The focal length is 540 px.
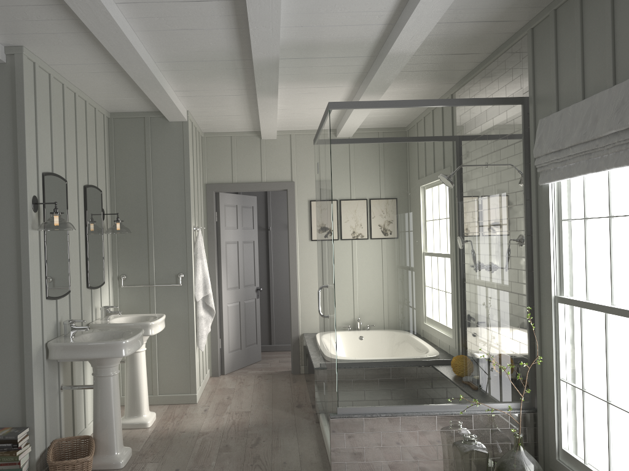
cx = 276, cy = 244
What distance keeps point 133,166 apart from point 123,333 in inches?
71.6

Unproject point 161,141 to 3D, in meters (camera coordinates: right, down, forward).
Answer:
(-1.09, -0.97, 5.15)

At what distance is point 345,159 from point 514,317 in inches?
55.7

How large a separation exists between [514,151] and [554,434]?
5.45ft

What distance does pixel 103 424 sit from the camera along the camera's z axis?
12.3ft

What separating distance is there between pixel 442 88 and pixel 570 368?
2625 mm

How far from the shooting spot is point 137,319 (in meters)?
4.83

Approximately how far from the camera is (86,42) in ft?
10.9

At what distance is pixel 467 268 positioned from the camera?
3312 mm

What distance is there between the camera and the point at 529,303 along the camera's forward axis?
330cm

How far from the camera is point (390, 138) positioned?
3305mm

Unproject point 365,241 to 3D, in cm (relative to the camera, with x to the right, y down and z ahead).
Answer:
(54, -1, 331)

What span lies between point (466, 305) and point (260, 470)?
5.67 feet

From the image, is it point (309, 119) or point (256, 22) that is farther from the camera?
point (309, 119)

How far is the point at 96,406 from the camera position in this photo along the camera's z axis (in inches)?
147

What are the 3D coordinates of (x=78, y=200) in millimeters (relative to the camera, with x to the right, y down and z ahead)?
(-1553, -340, 4269)

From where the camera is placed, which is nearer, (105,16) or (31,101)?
(105,16)

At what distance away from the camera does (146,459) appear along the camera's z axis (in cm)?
385

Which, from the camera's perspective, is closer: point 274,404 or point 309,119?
point 274,404

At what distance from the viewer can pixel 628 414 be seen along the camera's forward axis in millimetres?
2448

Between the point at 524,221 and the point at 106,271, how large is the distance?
11.5ft

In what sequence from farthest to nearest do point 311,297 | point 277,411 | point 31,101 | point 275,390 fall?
1. point 311,297
2. point 275,390
3. point 277,411
4. point 31,101

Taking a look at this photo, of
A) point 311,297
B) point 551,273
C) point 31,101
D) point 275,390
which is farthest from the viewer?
point 311,297
